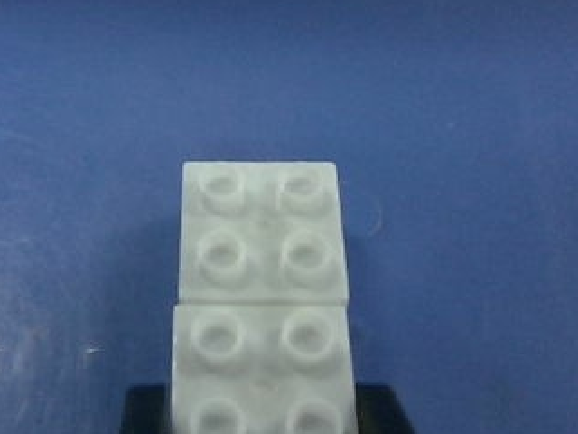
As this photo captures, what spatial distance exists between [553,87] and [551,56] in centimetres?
1.1

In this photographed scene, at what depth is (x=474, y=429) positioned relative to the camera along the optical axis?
169 mm

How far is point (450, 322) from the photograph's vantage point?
0.18 m

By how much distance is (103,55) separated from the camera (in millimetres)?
216

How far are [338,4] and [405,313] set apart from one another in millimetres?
95

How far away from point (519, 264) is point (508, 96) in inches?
1.94

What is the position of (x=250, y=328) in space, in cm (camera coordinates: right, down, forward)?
(-0.7, 2.0, 15.4)

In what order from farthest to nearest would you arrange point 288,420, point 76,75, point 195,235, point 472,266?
point 76,75, point 472,266, point 195,235, point 288,420

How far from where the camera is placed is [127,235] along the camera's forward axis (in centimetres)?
18.6

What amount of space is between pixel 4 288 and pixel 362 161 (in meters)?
0.09

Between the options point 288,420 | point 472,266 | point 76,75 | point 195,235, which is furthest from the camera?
point 76,75

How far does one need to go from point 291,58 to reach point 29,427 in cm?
11.3

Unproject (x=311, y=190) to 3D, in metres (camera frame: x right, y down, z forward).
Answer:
(0.004, -0.005, 0.170)

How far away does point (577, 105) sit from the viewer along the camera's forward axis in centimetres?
21.7

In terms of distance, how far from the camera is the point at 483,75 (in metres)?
0.22

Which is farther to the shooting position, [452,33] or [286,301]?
[452,33]

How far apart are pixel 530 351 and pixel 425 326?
0.02 meters

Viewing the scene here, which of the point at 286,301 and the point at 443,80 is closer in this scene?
the point at 286,301

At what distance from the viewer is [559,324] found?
0.18 m

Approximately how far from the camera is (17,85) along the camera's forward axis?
8.17 inches

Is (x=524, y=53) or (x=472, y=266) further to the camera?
(x=524, y=53)

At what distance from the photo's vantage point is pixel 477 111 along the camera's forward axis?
21.3 centimetres

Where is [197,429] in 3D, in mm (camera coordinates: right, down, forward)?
(-15, 35, 142)
